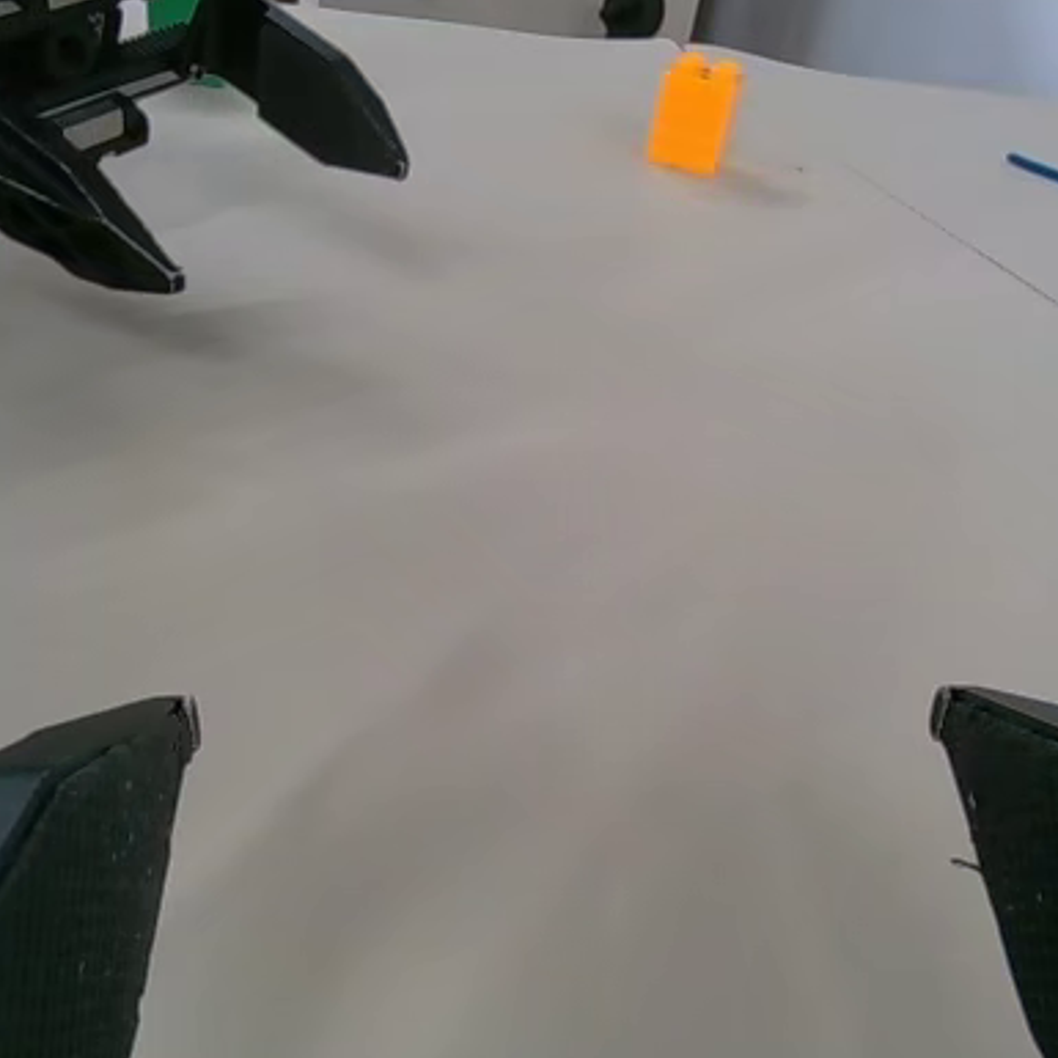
Query: Width of the orange-yellow cube please. I need it in m. Reply in plain English.
Result: About 0.035 meters, judging by the image.
Query: Tell me how long the orange-yellow cube is, end to end. I need it in m. Reply in plain English.
Result: I'd guess 0.049 meters.
Query: Tell me how far into the scene the orange-yellow cube sits, measured from the camera. I need it in m. Reply in plain English.
Result: Somewhere near 0.471 meters.
